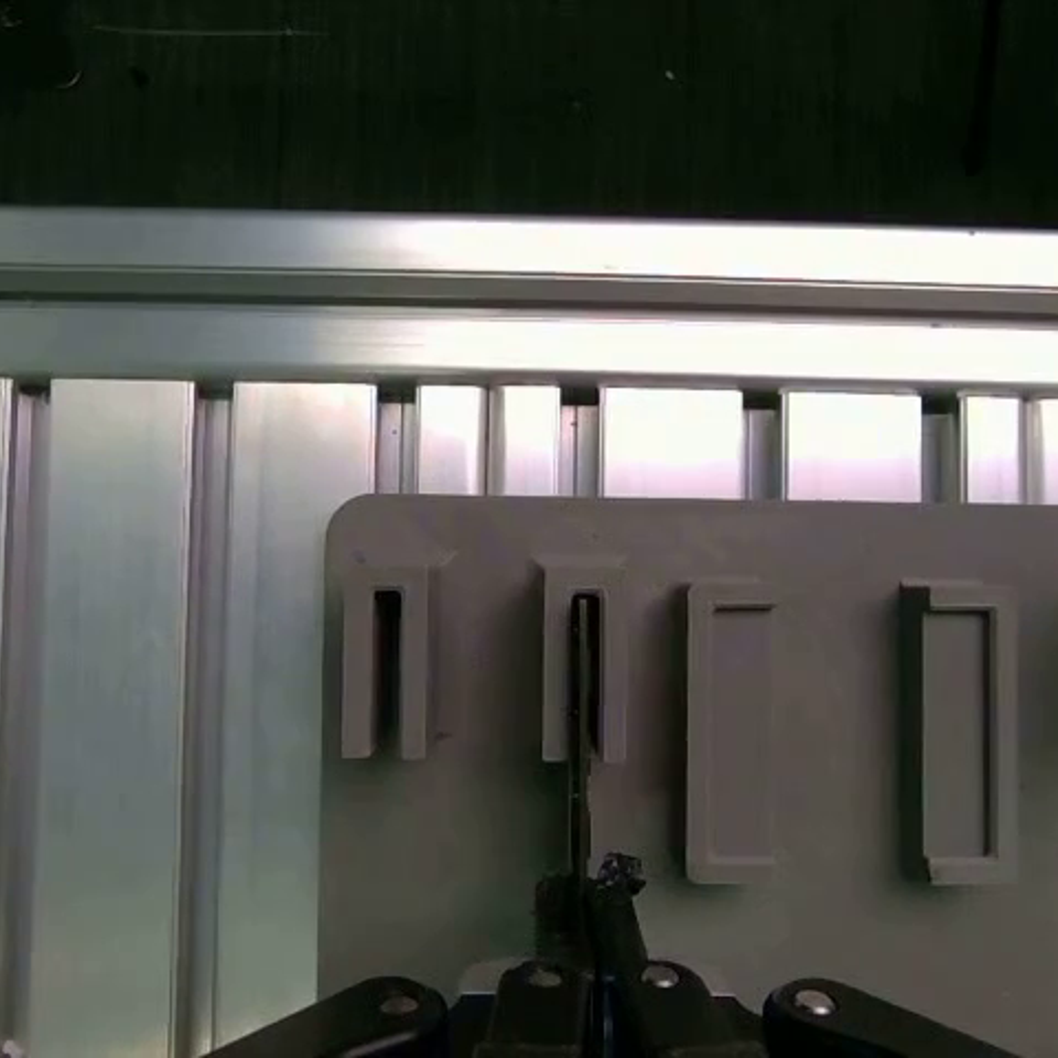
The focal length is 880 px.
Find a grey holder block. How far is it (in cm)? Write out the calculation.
Location: (957, 627)
Endpoints: (959, 583), (959, 884)
Apparent size = 884 − 583 = 301 px
True size ≈ 5.9 cm
Distance from the camera = focal length × true size / apparent size = 880 × 5.9 / 301 = 17.2 cm
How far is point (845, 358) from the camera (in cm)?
19.1
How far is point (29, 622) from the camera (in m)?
0.186
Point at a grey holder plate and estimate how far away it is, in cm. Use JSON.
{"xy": [869, 781], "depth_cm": 18.0}
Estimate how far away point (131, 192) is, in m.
1.009
